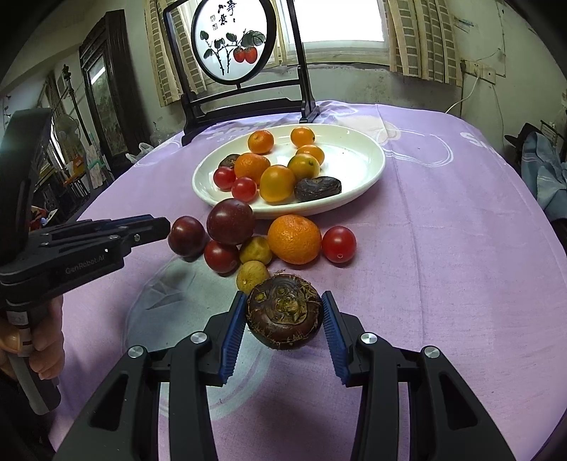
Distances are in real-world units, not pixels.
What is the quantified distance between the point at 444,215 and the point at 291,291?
0.19 m

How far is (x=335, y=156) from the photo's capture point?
301mm

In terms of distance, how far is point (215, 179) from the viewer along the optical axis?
10.31 inches

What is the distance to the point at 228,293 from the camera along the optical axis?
17.5 cm

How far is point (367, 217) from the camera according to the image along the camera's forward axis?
21.0 cm

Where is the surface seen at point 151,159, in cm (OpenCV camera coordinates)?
(-35.4, -21.9, 47.2)

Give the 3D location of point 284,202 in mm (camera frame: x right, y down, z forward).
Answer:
(0, -43, 236)

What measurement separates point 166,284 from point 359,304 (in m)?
0.18

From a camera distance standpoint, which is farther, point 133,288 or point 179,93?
point 179,93

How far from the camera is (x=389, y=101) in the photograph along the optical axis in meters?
0.81

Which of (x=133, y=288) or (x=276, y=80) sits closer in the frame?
(x=133, y=288)

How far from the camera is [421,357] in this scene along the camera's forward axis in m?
0.06

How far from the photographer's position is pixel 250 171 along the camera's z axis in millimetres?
246

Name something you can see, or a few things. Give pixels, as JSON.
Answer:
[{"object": "brown water chestnut", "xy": [284, 316]}]

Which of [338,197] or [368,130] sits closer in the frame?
[338,197]

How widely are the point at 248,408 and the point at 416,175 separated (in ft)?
1.01

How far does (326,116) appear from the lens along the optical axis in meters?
0.45
